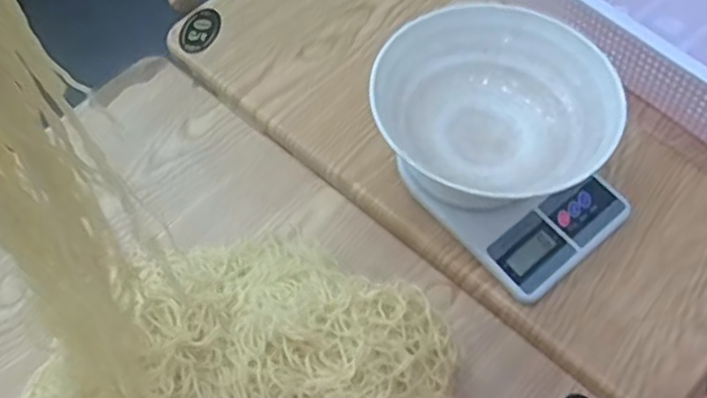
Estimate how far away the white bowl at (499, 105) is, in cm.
64.6
